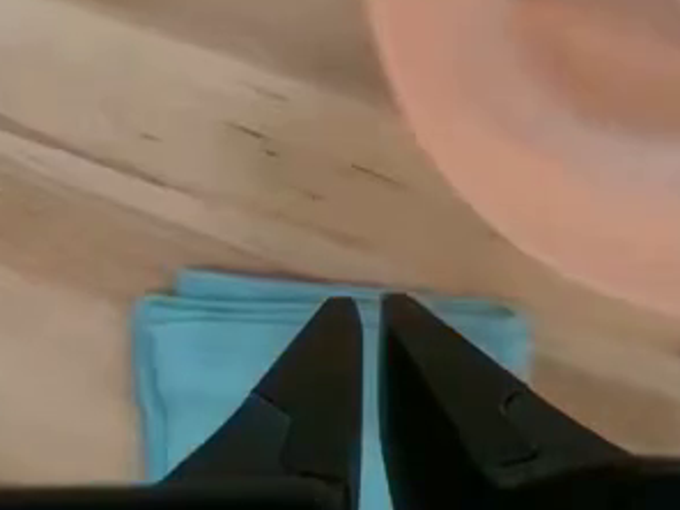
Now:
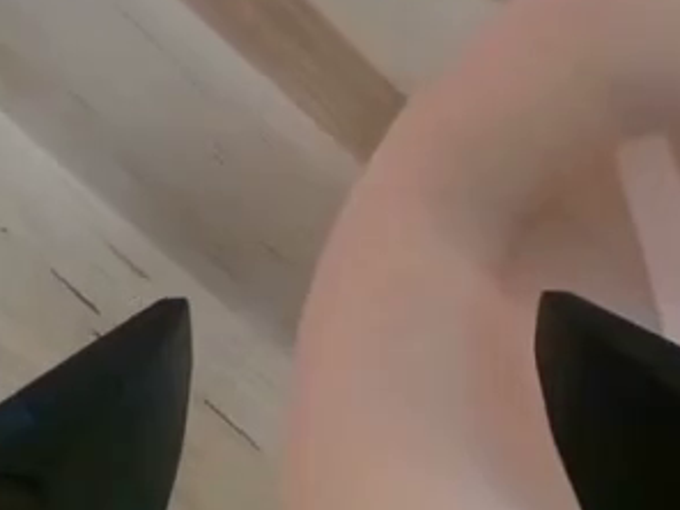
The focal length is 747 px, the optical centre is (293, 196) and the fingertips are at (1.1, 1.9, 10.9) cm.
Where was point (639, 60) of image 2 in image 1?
out of view
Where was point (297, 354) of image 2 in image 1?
[399, 102]
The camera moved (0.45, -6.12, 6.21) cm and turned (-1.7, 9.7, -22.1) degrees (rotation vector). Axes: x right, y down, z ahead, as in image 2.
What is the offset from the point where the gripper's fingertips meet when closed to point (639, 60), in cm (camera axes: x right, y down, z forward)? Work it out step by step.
Match in image 1: out of view, so can't triangulate
Depth: about 15.9 cm
Right of the camera = (x - centre x) * depth / focal length = (639 - 293) * 15.9 / 747 = 7.4 cm
Down from the camera = (y - centre y) * depth / focal length = (60 - 196) * 15.9 / 747 = -2.9 cm
From the fingertips = (right, down, depth) - fingertips = (7.4, -2.9, 15.9) - (1.1, 1.9, 10.9) = (6.3, -4.8, 5.0) cm
Would the fingertips close on that exact spot? no
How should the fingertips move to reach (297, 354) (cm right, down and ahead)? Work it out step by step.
Match in image 1: (399, 102)
Lens distortion: small
With the camera's turn undone = (399, 102) rotated by (1.7, -9.7, 22.1) degrees = (306, 104)
Shift in y = 104 - 354 = -250 px
Pixels from centre = 104 - 196 = -92 px
Depth = (focal length * move down - pixels from centre * move ahead) / shift = (747 * (-6.12) - (-92) * 6.21) / (-250) = (-4571.64 - (-571.32)) / (-250) = -4000.32 / (-250) = 16.0 cm
Right of the camera = (x - centre x) * depth / focal length = (297 - 293) * 16.0 / 747 = 0.1 cm
Down from the camera = (y - centre y) * depth / focal length = (354 - 196) * 16.0 / 747 = 3.4 cm
From the fingertips = (right, down, depth) - fingertips = (0.1, 3.4, 16.0) - (1.1, 1.9, 10.9) = (-1.0, 1.5, 5.1) cm
Would the fingertips close on that exact spot? no
